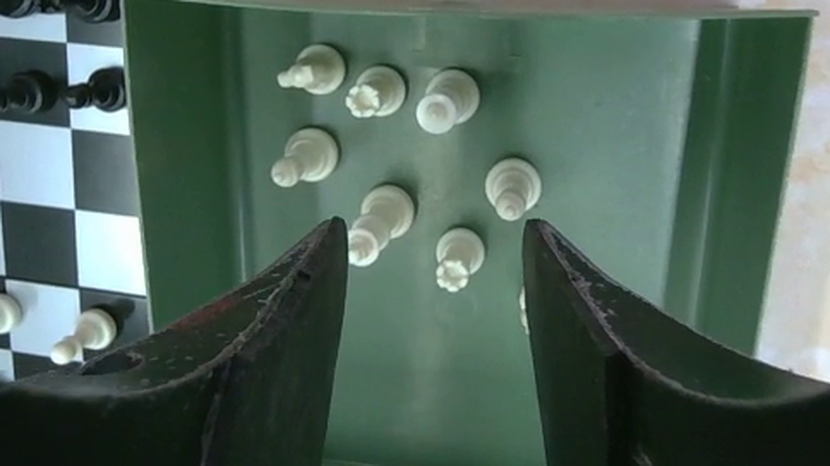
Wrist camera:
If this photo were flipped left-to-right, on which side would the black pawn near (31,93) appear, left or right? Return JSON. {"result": "right"}
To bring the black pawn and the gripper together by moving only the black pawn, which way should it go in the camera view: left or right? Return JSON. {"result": "right"}
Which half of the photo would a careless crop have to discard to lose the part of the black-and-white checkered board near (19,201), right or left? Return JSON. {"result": "left"}
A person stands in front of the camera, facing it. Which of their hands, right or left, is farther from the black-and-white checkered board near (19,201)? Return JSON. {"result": "left"}
